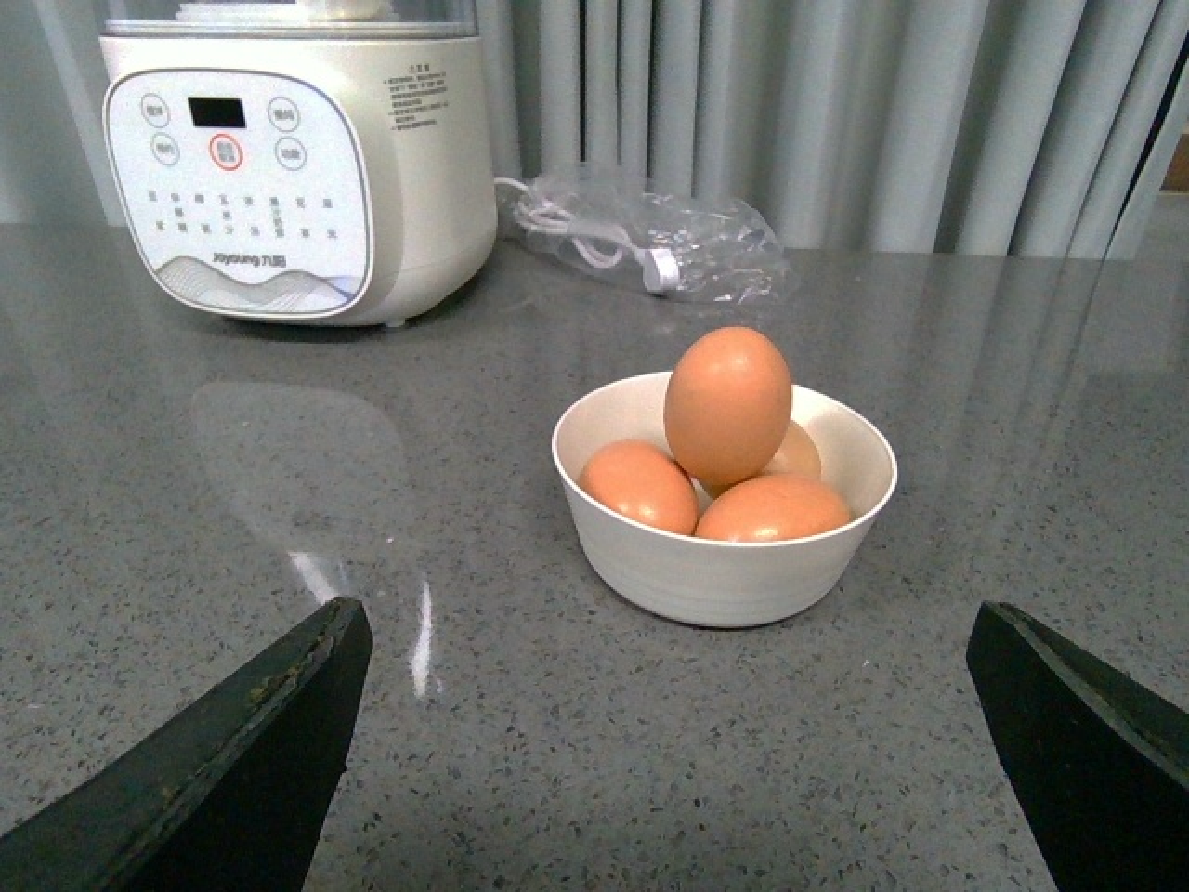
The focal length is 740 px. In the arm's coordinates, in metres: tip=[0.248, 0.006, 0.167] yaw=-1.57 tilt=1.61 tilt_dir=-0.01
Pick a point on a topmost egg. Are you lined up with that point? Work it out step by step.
Topmost egg: pixel (729, 398)
Where the gripper would land if it went straight down: below the image
Error right in the image ~ 0.034 m
Error up in the image ~ 0.138 m
Image right, in the arm's axes = (cos(yaw), sin(yaw)) = (cos(-1.57), sin(-1.57)) = (0.001, -1.000)
Image up, in the arm's axes = (-sin(yaw), cos(yaw)) = (1.000, 0.001)
Move = error right * image right + error up * image up = 0.034 * (0.001, -1.000) + 0.138 * (1.000, 0.001) = (0.138, -0.034) m
Target = tip + move = (0.248, 0.006) + (0.138, -0.034) = (0.386, -0.028) m
Length of the move = sqrt(0.138**2 + (-0.034)**2) = 0.142 m
Lined up (within 0.02 m)? 0.142 >= 0.02, so no
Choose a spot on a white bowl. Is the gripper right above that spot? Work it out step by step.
White bowl: pixel (692, 580)
Where the gripper would land if it went straight down: below the image
Error right in the image ~ 0.020 m
Error up in the image ~ 0.106 m
Image right, in the arm's axes = (cos(yaw), sin(yaw)) = (cos(-1.57), sin(-1.57)) = (0.001, -1.000)
Image up, in the arm's axes = (-sin(yaw), cos(yaw)) = (1.000, 0.001)
Move = error right * image right + error up * image up = 0.020 * (0.001, -1.000) + 0.106 * (1.000, 0.001) = (0.106, -0.020) m
Target = tip + move = (0.248, 0.006) + (0.106, -0.020) = (0.354, -0.014) m
Length of the move = sqrt(0.106**2 + (-0.020)**2) = 0.108 m
Lined up (within 0.02 m)? 0.108 >= 0.02, so no
